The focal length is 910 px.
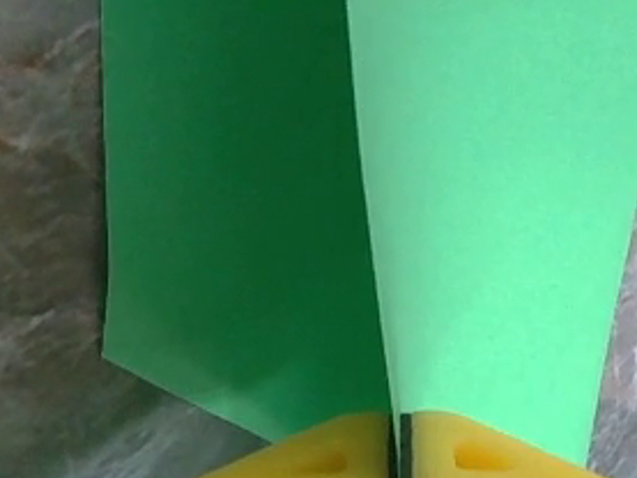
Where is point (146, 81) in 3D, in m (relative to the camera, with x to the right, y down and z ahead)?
(-0.016, -0.015, 0.085)

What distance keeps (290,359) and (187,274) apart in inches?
0.78

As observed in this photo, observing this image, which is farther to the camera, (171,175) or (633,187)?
(633,187)

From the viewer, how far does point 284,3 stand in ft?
0.296

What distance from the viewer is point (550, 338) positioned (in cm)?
15.2

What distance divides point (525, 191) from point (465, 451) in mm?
56

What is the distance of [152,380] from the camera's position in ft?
0.331

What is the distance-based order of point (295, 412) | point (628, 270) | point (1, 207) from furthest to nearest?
point (628, 270) → point (295, 412) → point (1, 207)

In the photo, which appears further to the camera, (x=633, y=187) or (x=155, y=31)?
(x=633, y=187)

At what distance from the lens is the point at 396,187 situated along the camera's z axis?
11.1 centimetres

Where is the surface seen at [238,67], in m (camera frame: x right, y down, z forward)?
(-0.008, -0.017, 0.090)

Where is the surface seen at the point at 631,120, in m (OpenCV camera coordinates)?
(0.051, -0.019, 0.144)

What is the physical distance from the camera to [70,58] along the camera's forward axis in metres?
0.080

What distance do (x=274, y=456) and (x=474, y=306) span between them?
56 mm

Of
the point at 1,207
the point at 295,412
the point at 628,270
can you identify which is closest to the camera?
the point at 1,207

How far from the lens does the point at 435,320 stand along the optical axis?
0.127m

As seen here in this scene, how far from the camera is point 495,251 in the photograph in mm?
131

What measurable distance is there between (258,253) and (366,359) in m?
0.026

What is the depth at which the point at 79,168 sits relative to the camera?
0.280ft

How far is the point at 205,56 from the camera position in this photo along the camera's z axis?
8.7 cm

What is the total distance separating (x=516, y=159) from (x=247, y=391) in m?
0.049

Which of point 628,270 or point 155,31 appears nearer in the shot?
point 155,31
